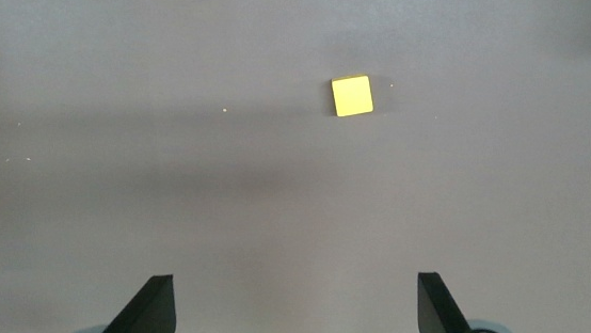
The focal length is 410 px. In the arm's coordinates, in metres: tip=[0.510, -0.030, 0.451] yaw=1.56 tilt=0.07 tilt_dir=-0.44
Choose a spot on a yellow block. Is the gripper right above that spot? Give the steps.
Yellow block: at (353, 99)
Where the gripper would land: (322, 115)
Offset right in the image ≈ 0.044 m
Offset up in the image ≈ 0.027 m
Image right, in the arm's axes = (cos(yaw), sin(yaw)) = (cos(1.56), sin(1.56)) = (0.011, 1.000)
Image up, in the arm's axes = (-sin(yaw), cos(yaw)) = (-1.000, 0.011)
Move = offset right × image right + offset up × image up = 0.044 × (0.011, 1.000) + 0.027 × (-1.000, 0.011) = (-0.027, 0.044) m
Target = tip + move = (0.510, -0.030) + (-0.027, 0.044) = (0.483, 0.014) m
Distance to move = √((-0.027)² + 0.044²) = 0.052 m
Lined up (within 0.02 m)? 0.052 ≥ 0.02, so no
